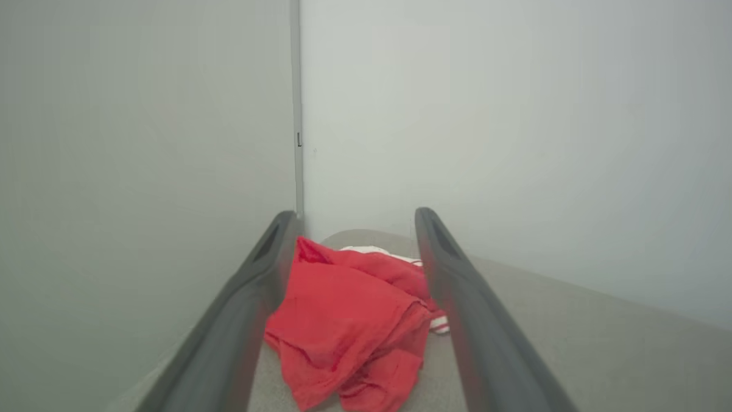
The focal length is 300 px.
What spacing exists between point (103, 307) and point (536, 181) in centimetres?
76.0

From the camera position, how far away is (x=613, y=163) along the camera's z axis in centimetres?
49.9

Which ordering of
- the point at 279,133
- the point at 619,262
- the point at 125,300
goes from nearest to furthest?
1. the point at 125,300
2. the point at 619,262
3. the point at 279,133

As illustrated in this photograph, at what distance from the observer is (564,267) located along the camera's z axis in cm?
59.4

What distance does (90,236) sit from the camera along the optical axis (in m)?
0.39

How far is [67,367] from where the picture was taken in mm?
398

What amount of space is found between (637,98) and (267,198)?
74.8cm

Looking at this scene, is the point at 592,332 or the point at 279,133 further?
the point at 279,133

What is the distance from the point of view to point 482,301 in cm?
6.8

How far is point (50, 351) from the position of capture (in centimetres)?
37.4

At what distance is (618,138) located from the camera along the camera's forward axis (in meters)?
0.48

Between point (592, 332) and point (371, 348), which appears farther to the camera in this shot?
point (592, 332)

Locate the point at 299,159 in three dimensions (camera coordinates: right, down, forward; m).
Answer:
(-0.179, -0.125, 0.801)

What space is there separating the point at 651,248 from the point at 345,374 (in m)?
0.60

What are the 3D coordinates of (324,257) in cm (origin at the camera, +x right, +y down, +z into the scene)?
(-4.7, 5.7, 33.4)

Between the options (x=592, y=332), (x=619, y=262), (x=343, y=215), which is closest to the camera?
(x=592, y=332)

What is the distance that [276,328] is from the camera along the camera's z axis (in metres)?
0.27

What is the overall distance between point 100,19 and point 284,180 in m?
0.46

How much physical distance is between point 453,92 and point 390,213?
313mm

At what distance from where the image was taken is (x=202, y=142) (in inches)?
20.75

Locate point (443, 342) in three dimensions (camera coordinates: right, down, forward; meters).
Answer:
(0.080, 0.143, 0.313)

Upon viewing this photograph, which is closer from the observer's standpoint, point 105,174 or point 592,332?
point 592,332

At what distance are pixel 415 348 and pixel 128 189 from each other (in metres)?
0.45
